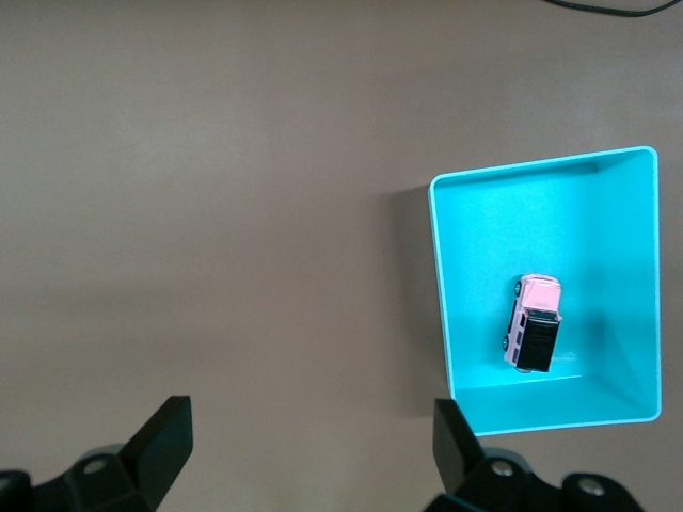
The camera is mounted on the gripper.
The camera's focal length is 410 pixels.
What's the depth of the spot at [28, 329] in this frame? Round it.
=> That's 62 centimeters.
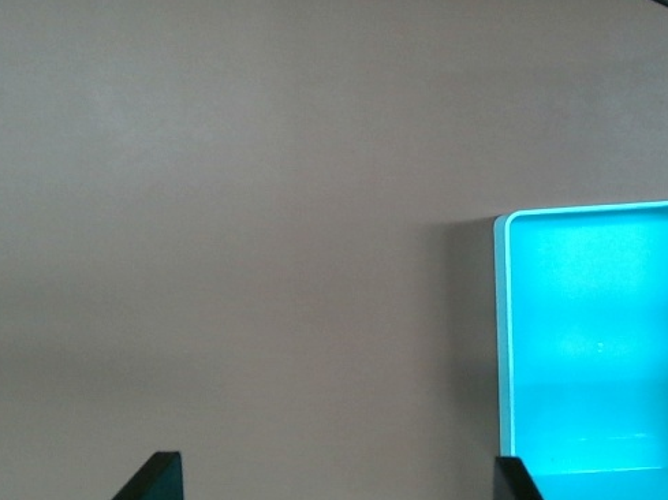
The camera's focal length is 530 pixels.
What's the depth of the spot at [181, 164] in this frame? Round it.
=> That's 57 centimeters.
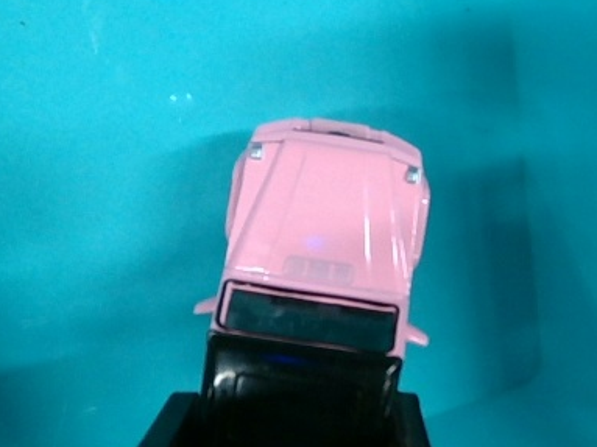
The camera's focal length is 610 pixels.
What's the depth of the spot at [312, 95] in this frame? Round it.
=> That's 19 centimeters.
